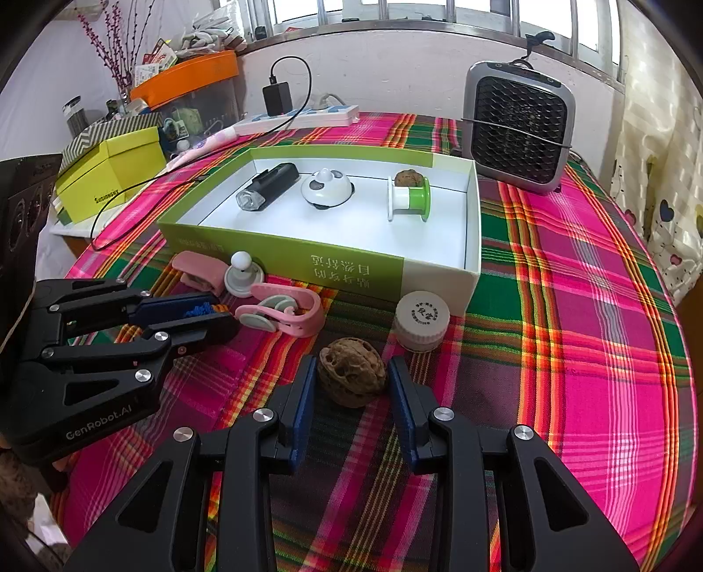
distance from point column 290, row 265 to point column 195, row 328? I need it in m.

Estimated: 0.067 metres.

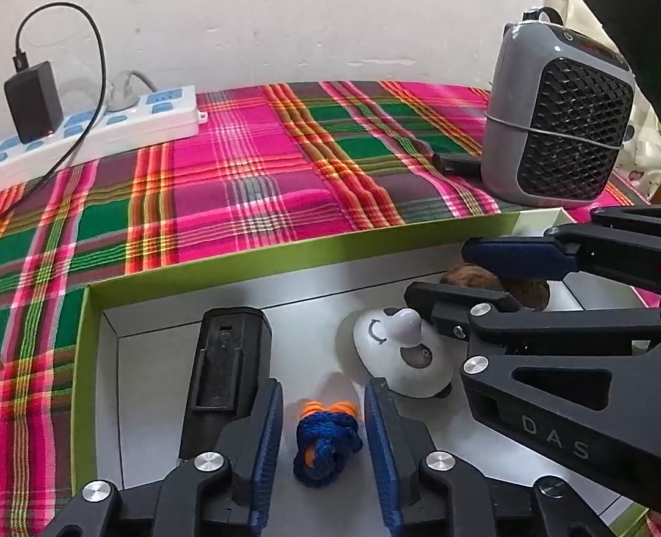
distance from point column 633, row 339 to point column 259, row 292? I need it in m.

Estimated: 0.134 metres.

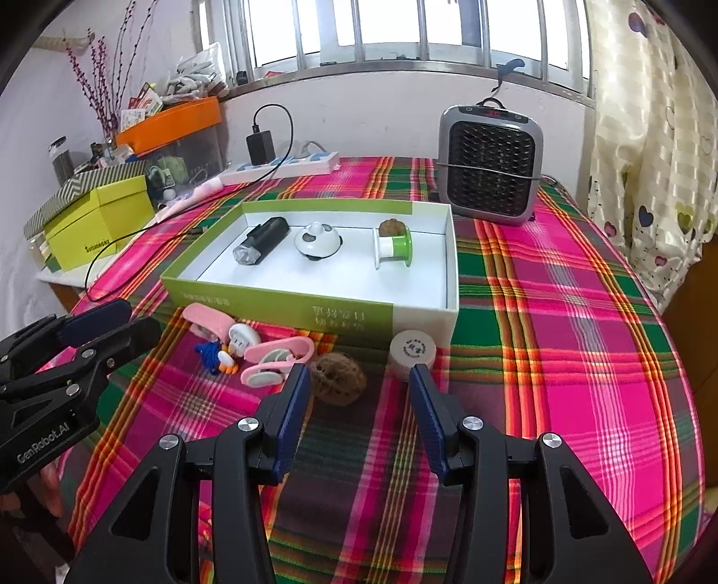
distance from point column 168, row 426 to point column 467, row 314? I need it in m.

Estimated: 0.223 metres.

